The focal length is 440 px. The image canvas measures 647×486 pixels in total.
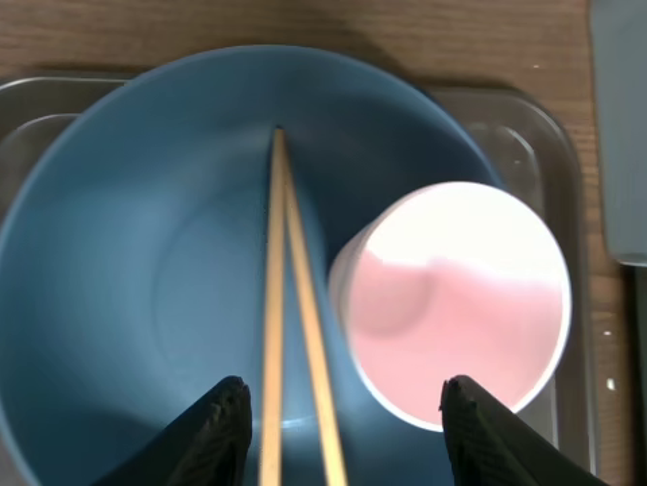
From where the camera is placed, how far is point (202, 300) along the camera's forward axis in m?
0.201

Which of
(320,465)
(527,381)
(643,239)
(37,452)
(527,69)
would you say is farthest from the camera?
(527,69)

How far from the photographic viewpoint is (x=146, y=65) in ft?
0.668

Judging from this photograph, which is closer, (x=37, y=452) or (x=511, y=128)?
(x=37, y=452)

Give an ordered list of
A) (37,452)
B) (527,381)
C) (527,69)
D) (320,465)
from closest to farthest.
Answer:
1. (527,381)
2. (37,452)
3. (320,465)
4. (527,69)

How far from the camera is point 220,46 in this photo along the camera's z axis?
0.210 metres

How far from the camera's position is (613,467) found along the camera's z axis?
9.36 inches

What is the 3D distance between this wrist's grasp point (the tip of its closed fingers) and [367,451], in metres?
0.120

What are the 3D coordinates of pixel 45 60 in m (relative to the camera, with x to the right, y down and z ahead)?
(-0.122, -0.080, 0.196)

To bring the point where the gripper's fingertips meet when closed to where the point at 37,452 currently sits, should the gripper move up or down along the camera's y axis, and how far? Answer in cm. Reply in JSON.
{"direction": "down", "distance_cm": 3.3}

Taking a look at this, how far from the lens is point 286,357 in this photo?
206mm

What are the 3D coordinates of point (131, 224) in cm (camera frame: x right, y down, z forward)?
(-7.9, -0.7, 18.3)

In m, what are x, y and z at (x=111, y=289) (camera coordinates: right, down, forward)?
(-0.087, 0.019, 0.182)

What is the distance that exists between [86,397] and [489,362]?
0.147 meters

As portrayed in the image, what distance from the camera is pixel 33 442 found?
14.3 centimetres

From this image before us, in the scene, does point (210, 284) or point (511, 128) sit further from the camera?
point (511, 128)

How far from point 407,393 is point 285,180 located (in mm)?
109

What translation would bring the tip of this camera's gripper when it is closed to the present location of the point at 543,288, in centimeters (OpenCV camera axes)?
(6.3, -2.0, 3.3)

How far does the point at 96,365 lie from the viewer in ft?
0.578

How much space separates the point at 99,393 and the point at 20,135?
0.114 metres

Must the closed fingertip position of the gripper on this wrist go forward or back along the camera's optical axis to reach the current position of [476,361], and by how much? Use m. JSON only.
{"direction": "forward", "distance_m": 0.036}

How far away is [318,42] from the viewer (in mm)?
219

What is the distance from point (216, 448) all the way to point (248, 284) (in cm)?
13.2

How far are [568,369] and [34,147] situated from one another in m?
0.282

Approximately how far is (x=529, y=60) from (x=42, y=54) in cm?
24.4

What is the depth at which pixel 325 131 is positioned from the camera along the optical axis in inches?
7.85
